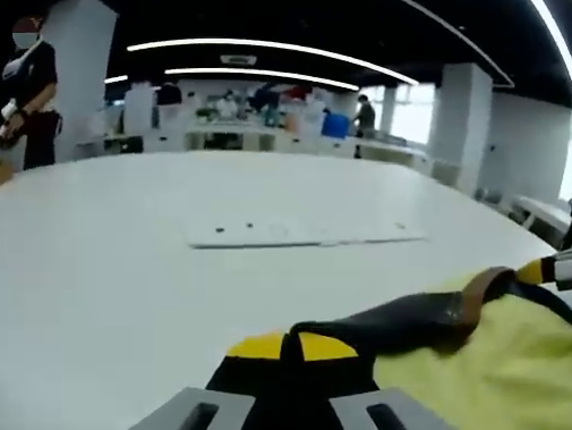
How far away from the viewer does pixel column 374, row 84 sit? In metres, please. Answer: It's 5.221 m away.
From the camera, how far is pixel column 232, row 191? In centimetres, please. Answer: Close to 38.3 cm.
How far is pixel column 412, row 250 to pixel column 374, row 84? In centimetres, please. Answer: Somewhere around 637.6 cm.
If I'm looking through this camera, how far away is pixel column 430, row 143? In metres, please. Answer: The camera is 3.536 m from pixel column 430, row 143.
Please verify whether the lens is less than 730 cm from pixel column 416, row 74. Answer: Yes.
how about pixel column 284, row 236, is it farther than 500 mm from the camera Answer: No.
